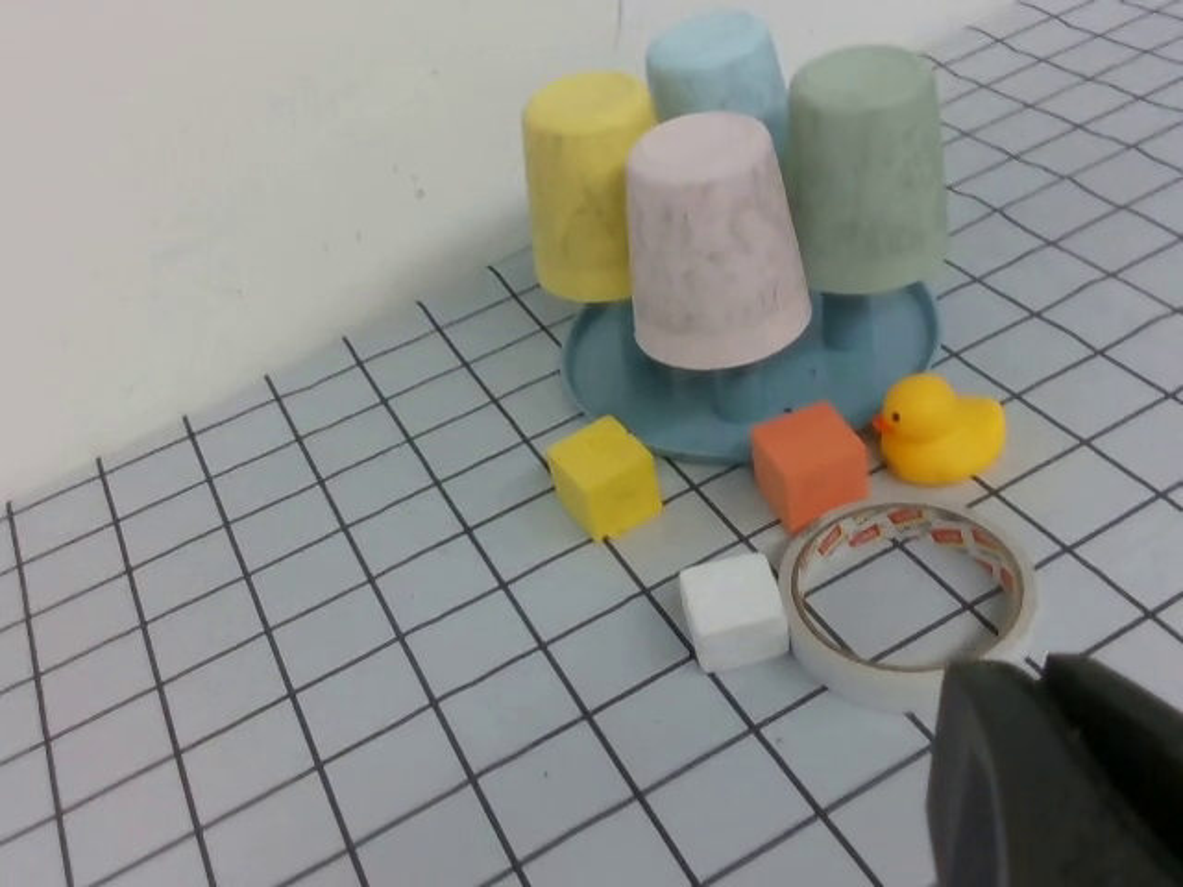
object width the white block located at (732, 605):
35 millimeters
the white block located at (732, 605) depth estimate:
417 millimeters
